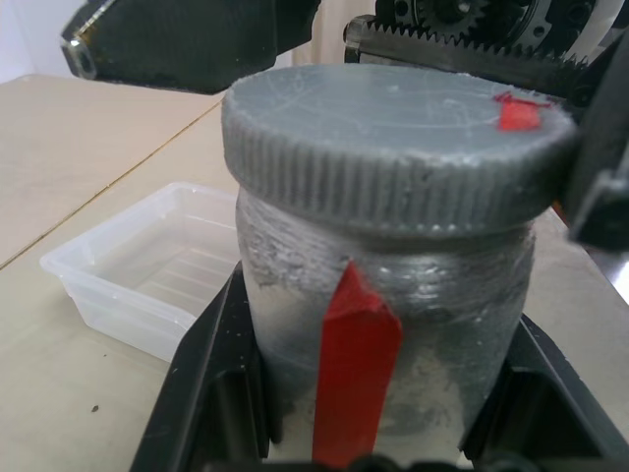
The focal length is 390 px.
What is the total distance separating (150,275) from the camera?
224mm

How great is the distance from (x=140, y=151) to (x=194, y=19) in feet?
1.153

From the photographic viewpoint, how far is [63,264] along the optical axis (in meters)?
0.169

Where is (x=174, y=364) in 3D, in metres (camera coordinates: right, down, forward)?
(-0.022, 0.020, 0.060)

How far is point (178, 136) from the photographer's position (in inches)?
16.43

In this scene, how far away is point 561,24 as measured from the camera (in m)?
0.076

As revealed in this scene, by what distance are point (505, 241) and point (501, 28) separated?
2.16 inches

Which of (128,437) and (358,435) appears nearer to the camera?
(358,435)

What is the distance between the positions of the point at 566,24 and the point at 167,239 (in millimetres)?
218

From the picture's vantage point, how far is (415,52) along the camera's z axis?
8.9 centimetres

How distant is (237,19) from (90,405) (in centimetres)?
15.4

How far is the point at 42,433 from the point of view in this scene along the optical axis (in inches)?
5.60

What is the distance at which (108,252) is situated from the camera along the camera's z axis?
0.196 meters

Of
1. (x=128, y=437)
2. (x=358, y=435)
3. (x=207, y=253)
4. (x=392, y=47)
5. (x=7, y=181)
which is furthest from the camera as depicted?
(x=7, y=181)

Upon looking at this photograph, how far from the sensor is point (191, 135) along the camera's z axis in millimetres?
422

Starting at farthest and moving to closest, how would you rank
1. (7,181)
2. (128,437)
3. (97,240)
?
(7,181) > (97,240) > (128,437)

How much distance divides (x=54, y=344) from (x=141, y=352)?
43mm

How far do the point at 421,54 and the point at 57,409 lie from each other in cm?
17.8

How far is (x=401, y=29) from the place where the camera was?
8.9 cm

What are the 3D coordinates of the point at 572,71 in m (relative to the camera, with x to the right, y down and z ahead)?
(0.051, -0.033, 0.075)

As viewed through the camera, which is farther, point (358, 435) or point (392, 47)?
point (392, 47)

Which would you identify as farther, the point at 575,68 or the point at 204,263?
the point at 204,263

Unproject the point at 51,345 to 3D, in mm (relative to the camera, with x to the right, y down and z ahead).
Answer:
(-122, 50, 178)
